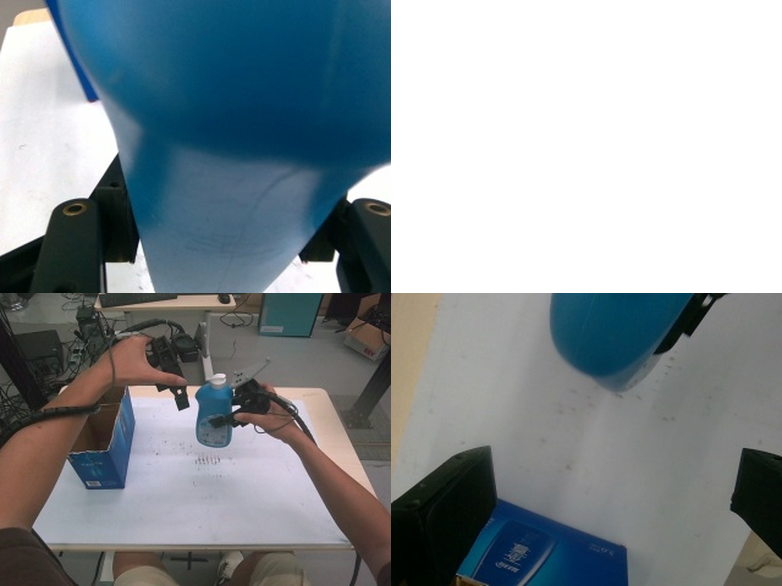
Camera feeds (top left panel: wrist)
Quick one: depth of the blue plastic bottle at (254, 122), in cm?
3.6 cm.
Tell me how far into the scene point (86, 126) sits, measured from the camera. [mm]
336 mm.
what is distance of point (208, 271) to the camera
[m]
0.077 m.
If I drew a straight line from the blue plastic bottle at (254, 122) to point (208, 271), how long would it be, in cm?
5.8 cm.
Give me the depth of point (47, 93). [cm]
36.8 cm.
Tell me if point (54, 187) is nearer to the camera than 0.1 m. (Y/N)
N.
